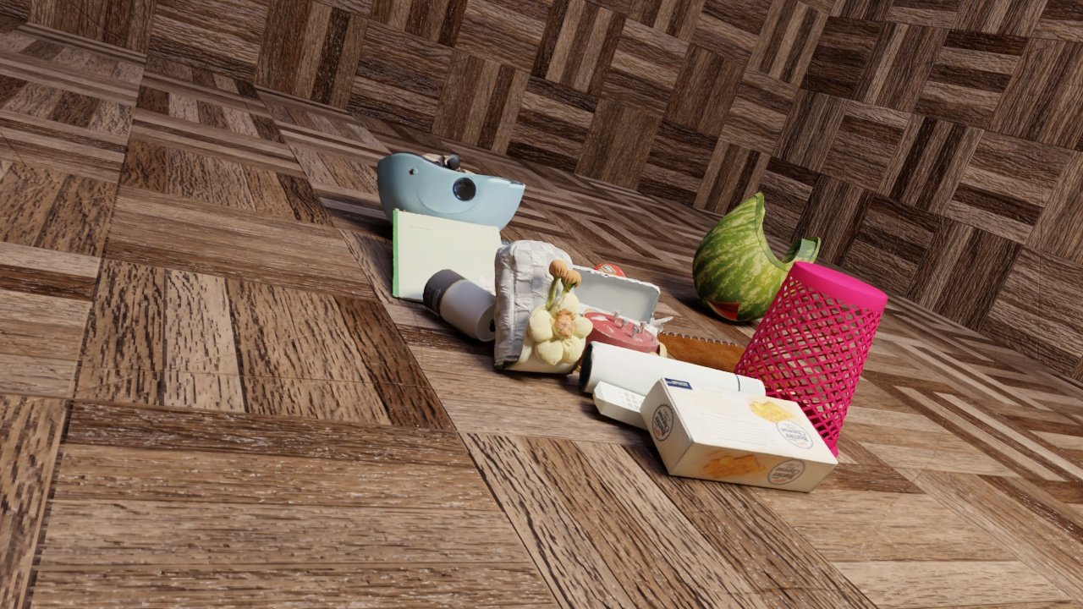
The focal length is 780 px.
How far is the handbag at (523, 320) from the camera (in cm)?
97.9
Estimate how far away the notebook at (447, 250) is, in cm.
120.7
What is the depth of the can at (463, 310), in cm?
104.5
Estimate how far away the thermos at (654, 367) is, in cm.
98.8
